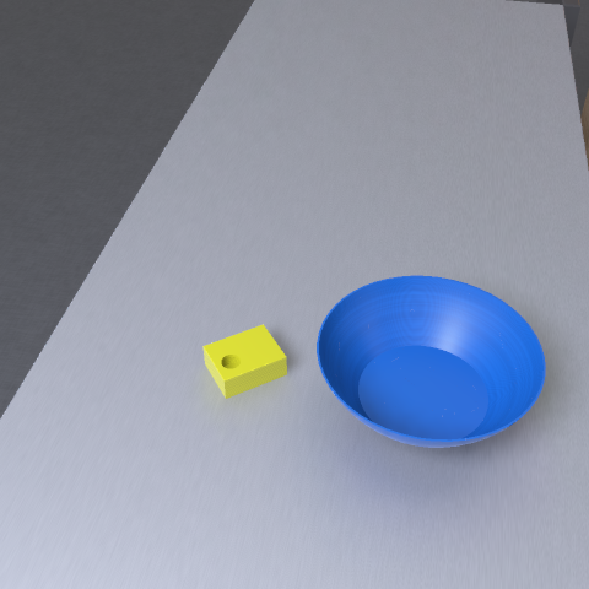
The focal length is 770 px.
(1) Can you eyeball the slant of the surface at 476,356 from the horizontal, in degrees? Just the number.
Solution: 51
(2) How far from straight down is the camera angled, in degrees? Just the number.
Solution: 48
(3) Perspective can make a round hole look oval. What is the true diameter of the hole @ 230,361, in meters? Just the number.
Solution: 0.018
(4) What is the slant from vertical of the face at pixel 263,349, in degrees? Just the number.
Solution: 90
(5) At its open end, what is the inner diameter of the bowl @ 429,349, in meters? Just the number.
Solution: 0.195
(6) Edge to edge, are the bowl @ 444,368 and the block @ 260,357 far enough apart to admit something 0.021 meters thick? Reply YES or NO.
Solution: YES
